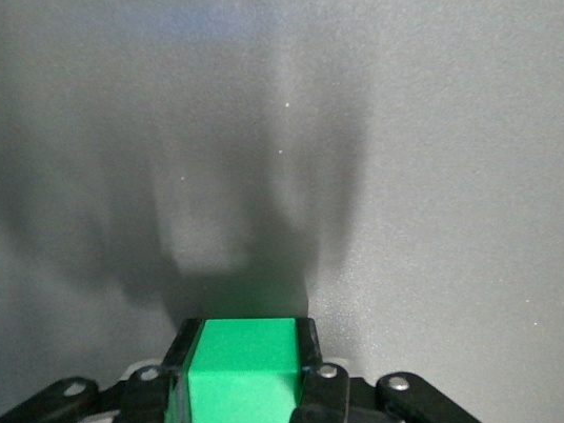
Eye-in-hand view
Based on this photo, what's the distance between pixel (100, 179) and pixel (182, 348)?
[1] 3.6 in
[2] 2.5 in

[2] 2.5 in

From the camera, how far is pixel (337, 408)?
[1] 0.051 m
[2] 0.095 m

[2] 0.095 m

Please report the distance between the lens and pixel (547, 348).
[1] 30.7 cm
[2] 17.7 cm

[2] 17.7 cm

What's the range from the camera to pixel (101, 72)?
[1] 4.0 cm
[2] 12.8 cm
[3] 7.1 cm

[2] 12.8 cm

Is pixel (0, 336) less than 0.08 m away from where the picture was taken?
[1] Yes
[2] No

[2] No

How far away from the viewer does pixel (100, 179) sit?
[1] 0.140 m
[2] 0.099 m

[1] 0.140 m

